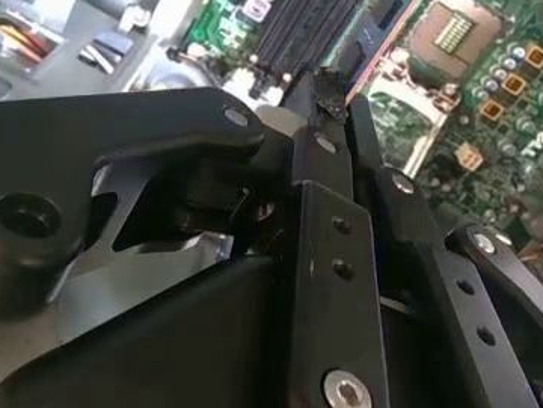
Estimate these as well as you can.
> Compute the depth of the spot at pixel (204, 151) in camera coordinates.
approximately 4.0 inches
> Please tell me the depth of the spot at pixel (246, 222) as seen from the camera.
approximately 4.5 inches
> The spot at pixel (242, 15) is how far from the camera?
approximately 11.9 inches
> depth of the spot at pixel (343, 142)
approximately 5.0 inches
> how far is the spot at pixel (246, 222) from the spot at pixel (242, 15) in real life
approximately 8.4 inches
